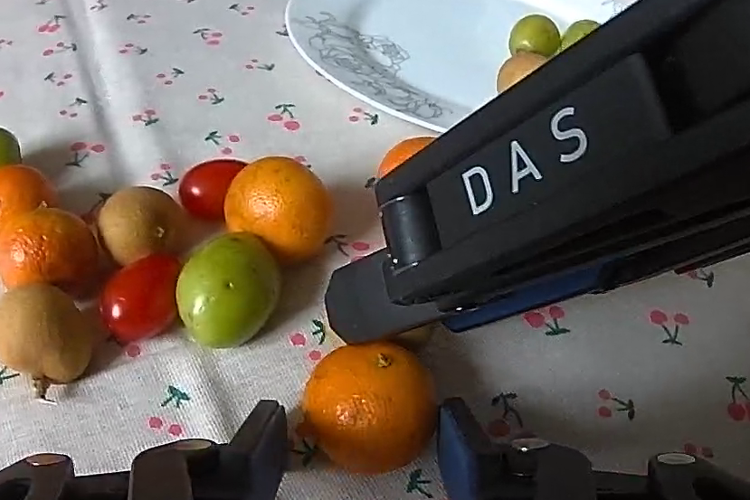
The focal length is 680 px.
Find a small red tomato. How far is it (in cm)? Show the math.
Pixel: (137, 304)
Opposite edges: (133, 263), (154, 336)
Apparent size = sqrt((154 - 133)^2 + (336 - 263)^2) = 76 px
Physical size: about 2.1 cm
Distance from the camera = focal length * physical size / apparent size = 680 * 2.1 / 76 = 18.8 cm
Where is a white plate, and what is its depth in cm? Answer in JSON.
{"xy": [408, 30], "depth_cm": 32.6}
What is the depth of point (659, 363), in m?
0.19
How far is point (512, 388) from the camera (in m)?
0.18
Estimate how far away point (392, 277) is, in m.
0.10
